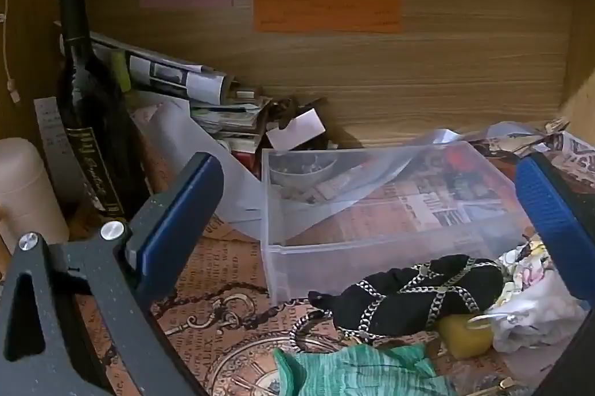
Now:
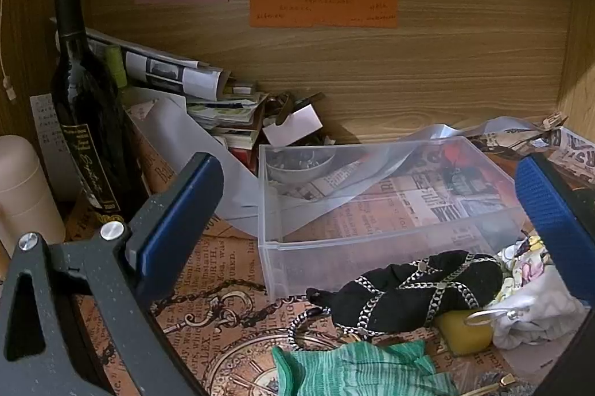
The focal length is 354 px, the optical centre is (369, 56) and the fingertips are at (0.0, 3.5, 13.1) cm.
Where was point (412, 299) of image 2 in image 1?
[413, 303]
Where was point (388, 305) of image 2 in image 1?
[389, 308]
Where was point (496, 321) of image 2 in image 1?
[496, 325]
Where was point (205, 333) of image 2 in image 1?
[208, 335]
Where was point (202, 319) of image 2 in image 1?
[205, 321]
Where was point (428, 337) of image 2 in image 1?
[429, 340]
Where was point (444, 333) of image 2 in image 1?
[445, 336]
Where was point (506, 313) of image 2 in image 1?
[506, 317]
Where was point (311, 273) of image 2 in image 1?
[314, 277]
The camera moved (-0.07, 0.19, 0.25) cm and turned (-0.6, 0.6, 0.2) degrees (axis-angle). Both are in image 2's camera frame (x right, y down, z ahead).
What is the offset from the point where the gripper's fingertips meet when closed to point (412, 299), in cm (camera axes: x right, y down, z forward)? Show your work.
Same point in image 1: (413, 303)
Lens distortion: too large to triangulate
Estimated depth ≈ 20.9 cm
Right of the camera ≈ 3.1 cm
Down from the camera ≈ 17.5 cm
Offset = (right, down, depth) − fingertips = (3.1, 17.5, 20.9) − (0.0, 3.5, 13.1) = (3.1, 14.0, 7.8) cm
Between the fingers? no
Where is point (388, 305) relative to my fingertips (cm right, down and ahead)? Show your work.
Same point in image 1: (389, 308)
Lens distortion: too large to triangulate
Estimated depth ≈ 21.0 cm
Right of the camera ≈ 1.3 cm
Down from the camera ≈ 18.1 cm
Offset = (right, down, depth) − fingertips = (1.3, 18.1, 21.0) − (0.0, 3.5, 13.1) = (1.3, 14.6, 7.9) cm
Between the fingers? no
